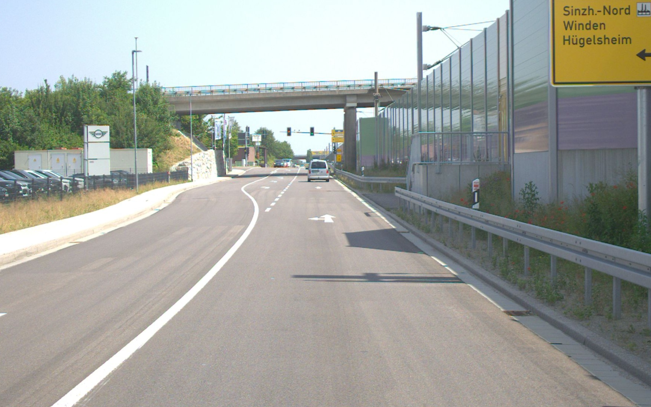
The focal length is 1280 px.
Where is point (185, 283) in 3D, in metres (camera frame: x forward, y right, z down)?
(17.81, -1.95, 1.11)

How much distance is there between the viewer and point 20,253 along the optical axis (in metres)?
24.0

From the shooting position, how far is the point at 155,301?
15.5m

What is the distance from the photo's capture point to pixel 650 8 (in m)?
17.3

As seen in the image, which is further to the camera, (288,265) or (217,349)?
(288,265)

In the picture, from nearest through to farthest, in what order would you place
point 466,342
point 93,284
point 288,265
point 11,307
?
point 466,342, point 11,307, point 93,284, point 288,265

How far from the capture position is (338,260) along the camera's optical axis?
2209cm

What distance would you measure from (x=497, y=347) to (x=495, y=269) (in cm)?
822

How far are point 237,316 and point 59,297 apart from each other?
11.4 ft

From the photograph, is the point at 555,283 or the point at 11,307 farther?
the point at 555,283

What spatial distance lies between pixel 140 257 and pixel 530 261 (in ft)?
24.4

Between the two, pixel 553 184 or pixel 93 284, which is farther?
pixel 553 184

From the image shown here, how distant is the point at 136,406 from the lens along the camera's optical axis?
8.58m

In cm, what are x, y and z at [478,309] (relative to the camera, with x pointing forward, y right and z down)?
(1485, 177, 122)

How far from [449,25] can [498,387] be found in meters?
63.4

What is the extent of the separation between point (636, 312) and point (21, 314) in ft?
22.6

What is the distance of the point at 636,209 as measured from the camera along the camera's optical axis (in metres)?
19.8

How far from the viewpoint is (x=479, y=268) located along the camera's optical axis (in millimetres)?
20178

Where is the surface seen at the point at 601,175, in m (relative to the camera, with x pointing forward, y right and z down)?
(24.34, 5.26, -0.52)

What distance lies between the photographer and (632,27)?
56.9 ft

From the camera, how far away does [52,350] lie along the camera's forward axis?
11594mm

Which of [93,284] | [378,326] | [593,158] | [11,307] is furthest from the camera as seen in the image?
[593,158]

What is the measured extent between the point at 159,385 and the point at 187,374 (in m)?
0.67
